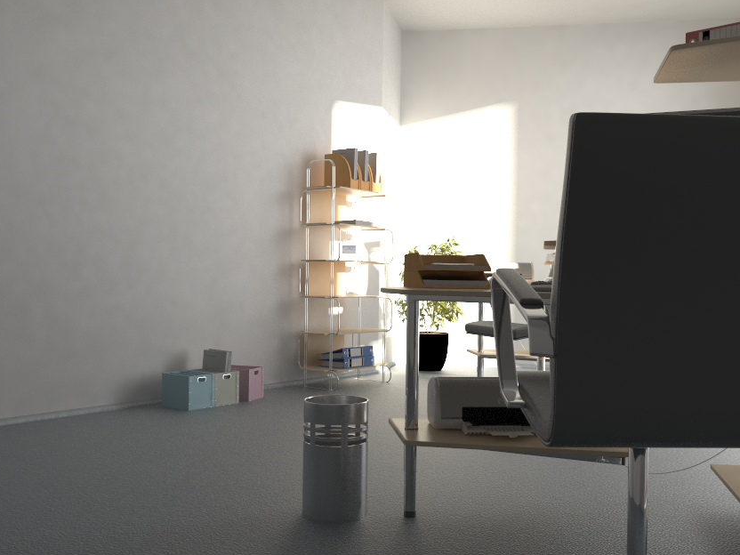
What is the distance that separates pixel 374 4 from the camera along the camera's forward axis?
6255 millimetres

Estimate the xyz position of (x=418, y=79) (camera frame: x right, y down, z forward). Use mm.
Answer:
(437, -1779, 7087)

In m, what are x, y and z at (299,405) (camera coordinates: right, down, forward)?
(-0.42, 0.76, 4.71)

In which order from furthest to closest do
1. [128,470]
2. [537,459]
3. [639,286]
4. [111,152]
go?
1. [111,152]
2. [537,459]
3. [128,470]
4. [639,286]

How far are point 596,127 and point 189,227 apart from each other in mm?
3885

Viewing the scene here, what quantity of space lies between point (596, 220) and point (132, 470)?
2.35m

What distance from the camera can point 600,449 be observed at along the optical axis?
2236mm

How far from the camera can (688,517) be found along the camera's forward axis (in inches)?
99.5

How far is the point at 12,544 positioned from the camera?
224 cm

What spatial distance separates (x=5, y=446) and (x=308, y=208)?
2.63 m

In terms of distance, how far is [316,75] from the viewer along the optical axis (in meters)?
5.75

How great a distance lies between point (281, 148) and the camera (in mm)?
5488

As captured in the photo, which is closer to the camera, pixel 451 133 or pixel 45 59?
pixel 45 59

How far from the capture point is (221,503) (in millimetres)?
2652

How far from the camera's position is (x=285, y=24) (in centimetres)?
550

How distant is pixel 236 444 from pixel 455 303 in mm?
3714

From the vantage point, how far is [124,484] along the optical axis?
2.89 meters

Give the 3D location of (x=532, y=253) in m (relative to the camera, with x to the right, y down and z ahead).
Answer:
(1.42, -0.21, 6.86)

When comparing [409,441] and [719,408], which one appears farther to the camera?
[409,441]

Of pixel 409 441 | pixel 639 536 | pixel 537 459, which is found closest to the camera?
pixel 639 536

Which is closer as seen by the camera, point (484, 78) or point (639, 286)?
point (639, 286)

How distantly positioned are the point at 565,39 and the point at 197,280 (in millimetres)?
3932

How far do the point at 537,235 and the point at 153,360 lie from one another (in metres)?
3.59
